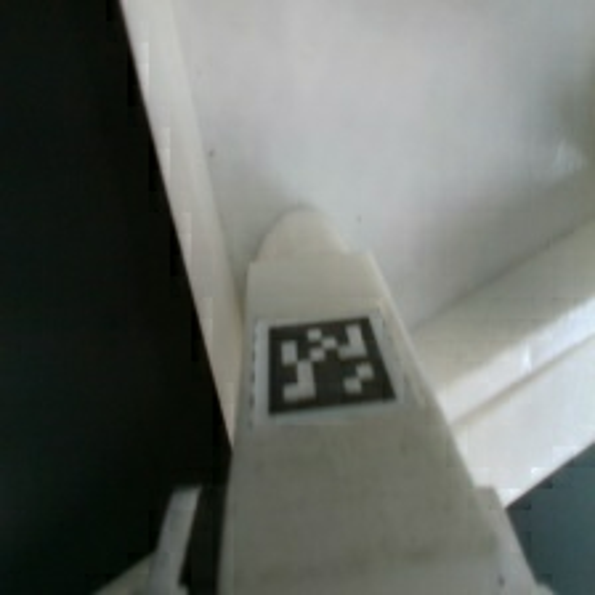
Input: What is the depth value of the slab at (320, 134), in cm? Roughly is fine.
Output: 13
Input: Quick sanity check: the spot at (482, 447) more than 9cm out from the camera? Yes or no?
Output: Yes
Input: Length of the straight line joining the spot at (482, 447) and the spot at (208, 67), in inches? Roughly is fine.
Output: 4
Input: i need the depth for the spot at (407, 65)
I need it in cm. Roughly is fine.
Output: 13
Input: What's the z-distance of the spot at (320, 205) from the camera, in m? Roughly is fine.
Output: 0.14
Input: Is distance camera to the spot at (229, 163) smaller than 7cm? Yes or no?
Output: No
